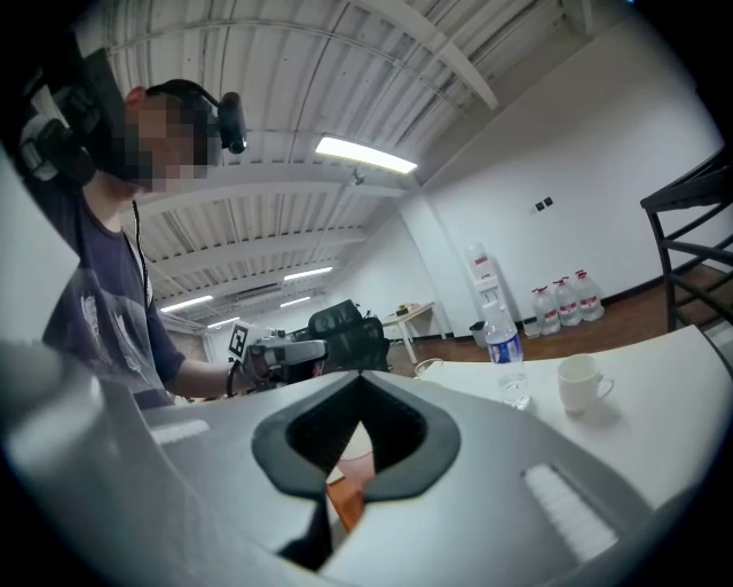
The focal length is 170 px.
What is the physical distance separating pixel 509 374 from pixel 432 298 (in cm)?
297.1

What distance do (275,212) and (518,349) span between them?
10.166 feet

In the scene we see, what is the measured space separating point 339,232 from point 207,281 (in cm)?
344.0

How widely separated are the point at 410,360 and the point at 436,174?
3.043 metres

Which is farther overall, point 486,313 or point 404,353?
point 404,353

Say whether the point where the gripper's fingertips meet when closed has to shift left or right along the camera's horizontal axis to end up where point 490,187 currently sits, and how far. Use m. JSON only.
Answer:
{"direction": "right", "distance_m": 1.694}

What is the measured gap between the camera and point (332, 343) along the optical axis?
99.4 centimetres

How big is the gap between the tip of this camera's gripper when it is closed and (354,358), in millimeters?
911

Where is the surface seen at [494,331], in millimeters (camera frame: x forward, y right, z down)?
(266, 238, 82)

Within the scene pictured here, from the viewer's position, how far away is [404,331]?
8.589 ft

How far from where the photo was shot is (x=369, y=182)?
2248 mm

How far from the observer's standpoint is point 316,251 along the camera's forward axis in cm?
442.5

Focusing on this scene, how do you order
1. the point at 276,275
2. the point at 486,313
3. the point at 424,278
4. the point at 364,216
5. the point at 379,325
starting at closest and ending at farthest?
the point at 486,313
the point at 379,325
the point at 424,278
the point at 364,216
the point at 276,275

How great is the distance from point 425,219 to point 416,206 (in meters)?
0.285

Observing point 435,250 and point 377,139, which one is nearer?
point 377,139

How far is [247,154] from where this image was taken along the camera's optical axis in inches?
53.28

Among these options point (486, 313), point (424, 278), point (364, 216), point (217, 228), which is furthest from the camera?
point (364, 216)

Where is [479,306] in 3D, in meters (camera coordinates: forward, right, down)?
(2.227, 1.682, 0.284)

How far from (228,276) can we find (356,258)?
3.396 metres

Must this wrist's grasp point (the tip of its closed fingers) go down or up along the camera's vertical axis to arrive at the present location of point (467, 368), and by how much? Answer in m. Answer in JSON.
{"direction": "down", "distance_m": 0.210}

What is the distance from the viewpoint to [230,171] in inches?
51.95

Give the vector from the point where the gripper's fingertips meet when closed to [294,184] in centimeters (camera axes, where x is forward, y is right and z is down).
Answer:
(160.0, -76.3, -121.4)

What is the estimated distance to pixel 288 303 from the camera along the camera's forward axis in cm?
485.2

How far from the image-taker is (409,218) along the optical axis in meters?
2.829

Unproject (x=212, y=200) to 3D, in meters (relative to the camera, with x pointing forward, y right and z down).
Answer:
(1.322, -1.547, -0.893)

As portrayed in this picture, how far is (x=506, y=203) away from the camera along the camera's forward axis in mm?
1696

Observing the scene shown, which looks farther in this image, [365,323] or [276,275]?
[276,275]
